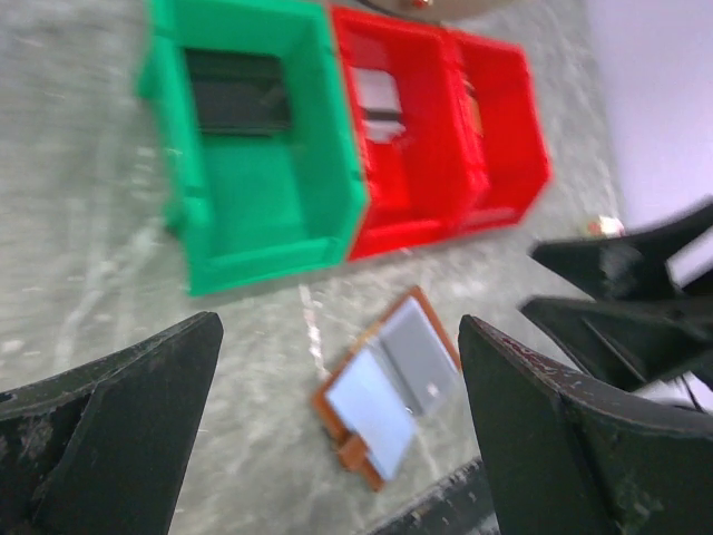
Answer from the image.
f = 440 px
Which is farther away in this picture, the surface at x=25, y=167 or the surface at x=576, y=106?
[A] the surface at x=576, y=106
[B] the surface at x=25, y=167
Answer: [A] the surface at x=576, y=106
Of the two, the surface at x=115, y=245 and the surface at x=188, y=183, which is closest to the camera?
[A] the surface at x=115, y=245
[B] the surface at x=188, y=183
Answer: [B] the surface at x=188, y=183
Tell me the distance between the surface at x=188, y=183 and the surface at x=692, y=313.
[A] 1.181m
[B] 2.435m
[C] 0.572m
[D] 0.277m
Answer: [D] 0.277m
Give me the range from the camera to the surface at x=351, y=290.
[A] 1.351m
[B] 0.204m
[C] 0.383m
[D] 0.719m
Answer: [C] 0.383m
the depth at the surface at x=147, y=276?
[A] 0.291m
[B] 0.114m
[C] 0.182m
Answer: [A] 0.291m
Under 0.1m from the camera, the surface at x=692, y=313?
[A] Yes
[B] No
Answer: [B] No
